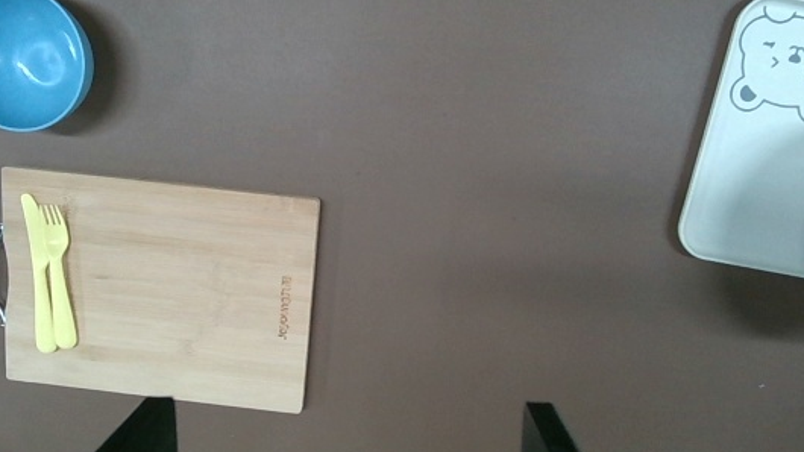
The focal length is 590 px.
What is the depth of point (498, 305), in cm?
62.6
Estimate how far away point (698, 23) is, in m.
0.57
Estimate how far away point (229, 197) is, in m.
0.60
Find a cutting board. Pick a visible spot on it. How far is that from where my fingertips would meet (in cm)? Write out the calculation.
Where the fingertips would meet: at (350, 435), depth ≈ 16.4 cm
Cutting board: at (191, 278), depth ≈ 61.5 cm
Ahead = object depth - fingertip depth = 61.5 - 16.4 = 45.1 cm
Right of the fingertips ≈ -19.4 cm
Down from the fingertips ≈ 0.6 cm
Total distance = sqrt(ahead^2 + right^2 + down^2) = sqrt(45.1^2 + (-19.4)^2 + 0.6^2) = 49.1 cm
